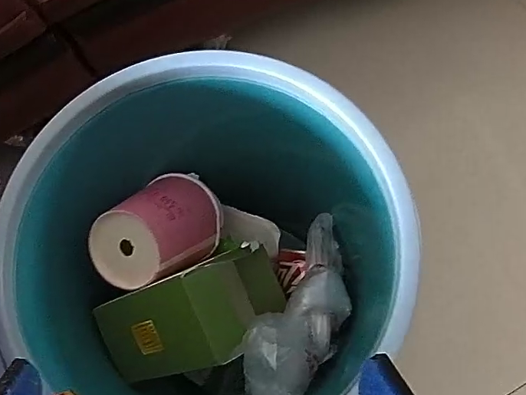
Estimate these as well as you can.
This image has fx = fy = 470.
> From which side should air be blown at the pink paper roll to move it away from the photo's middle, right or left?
right
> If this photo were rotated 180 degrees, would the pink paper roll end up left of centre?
no
